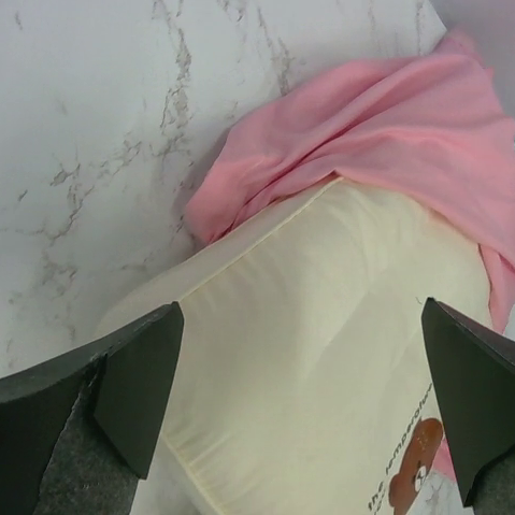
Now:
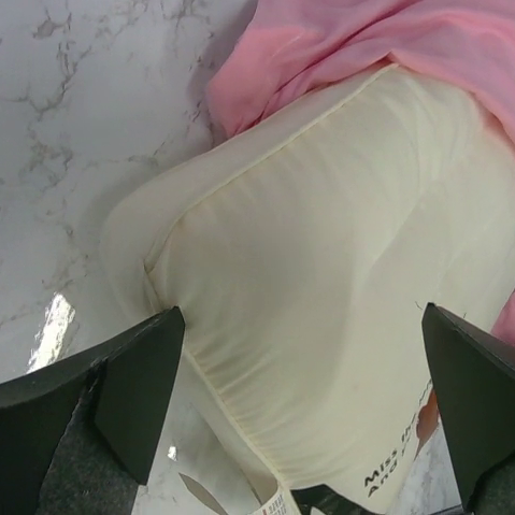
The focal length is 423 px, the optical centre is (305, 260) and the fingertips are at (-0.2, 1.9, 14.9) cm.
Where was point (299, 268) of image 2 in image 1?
[254, 355]
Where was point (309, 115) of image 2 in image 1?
[264, 228]
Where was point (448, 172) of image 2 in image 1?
[397, 261]
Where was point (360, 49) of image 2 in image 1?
[313, 166]
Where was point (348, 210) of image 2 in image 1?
[298, 303]
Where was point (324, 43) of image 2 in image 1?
[282, 164]
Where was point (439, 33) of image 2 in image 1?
[380, 148]
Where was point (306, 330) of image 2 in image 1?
[265, 407]
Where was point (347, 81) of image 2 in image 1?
[302, 193]
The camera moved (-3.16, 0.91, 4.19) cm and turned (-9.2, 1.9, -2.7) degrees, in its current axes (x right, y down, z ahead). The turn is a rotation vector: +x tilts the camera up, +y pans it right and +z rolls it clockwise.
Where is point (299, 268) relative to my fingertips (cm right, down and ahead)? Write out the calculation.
Same point in image 1: (254, 355)
Lens distortion: small
Corrected for the turn = (254, 355) rotated by (9.2, -1.9, 2.7) degrees = (238, 283)
Shift in x = 238 - 299 = -61 px
Pixels from centre = 238 - 305 = -67 px
Depth = (focal length * move right - pixels from centre * move ahead) / shift = (423 * (-3.16) - (-67) * 4.19) / (-61) = (-1336.68 - (-280.73)) / (-61) = -1055.95 / (-61) = 17.3 cm
Right of the camera = (x - centre x) * depth / focal length = (299 - 305) * 17.3 / 423 = -0.2 cm
Down from the camera = (y - centre y) * depth / focal length = (268 - 260) * 17.3 / 423 = 0.3 cm
Offset = (right, down, depth) - fingertips = (-0.2, 0.3, 17.3) - (-0.2, 1.9, 14.9) = (0.0, -1.6, 2.4) cm
If I closed now, would that point be between the fingertips? no
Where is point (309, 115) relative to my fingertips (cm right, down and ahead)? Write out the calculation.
Same point in image 1: (264, 228)
Lens distortion: small
Corrected for the turn = (264, 228) rotated by (9.2, -1.9, 2.7) degrees = (252, 156)
Shift in x = 252 - 309 = -57 px
Pixels from centre = 252 - 305 = -53 px
Depth = (focal length * move right - pixels from centre * move ahead) / shift = (423 * (-3.16) - (-53) * 4.19) / (-57) = (-1336.68 - (-222.07)) / (-57) = -1114.61 / (-57) = 19.6 cm
Right of the camera = (x - centre x) * depth / focal length = (309 - 305) * 19.6 / 423 = 0.2 cm
Down from the camera = (y - centre y) * depth / focal length = (115 - 260) * 19.6 / 423 = -6.7 cm
Offset = (right, down, depth) - fingertips = (0.2, -6.7, 19.6) - (-0.2, 1.9, 14.9) = (0.4, -8.6, 4.7) cm
If I closed now, would that point be between the fingertips? no
